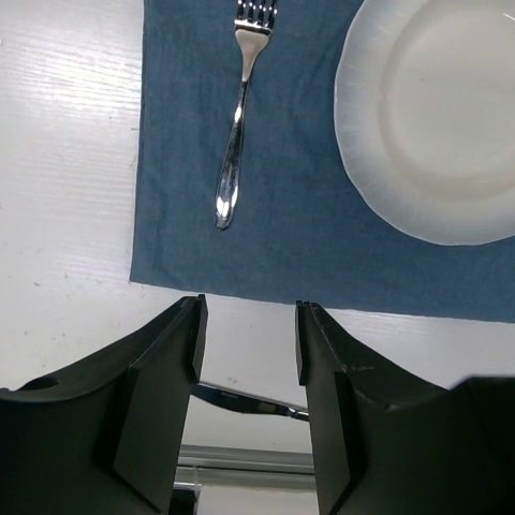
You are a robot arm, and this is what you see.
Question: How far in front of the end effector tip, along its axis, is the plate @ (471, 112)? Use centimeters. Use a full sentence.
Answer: The axial distance from the jaws to the plate @ (471, 112) is 20.0 centimeters.

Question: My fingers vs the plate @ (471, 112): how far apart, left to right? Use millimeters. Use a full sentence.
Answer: For the fingers to line up with the plate @ (471, 112), the hand should shift 156 millimeters right.

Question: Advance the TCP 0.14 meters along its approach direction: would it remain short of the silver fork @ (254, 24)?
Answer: yes

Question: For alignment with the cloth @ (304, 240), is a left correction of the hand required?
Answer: no

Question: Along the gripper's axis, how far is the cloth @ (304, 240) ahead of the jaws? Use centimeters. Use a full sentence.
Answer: In the gripper's forward direction, the gap from the tips to the cloth @ (304, 240) measures 14.9 centimeters.

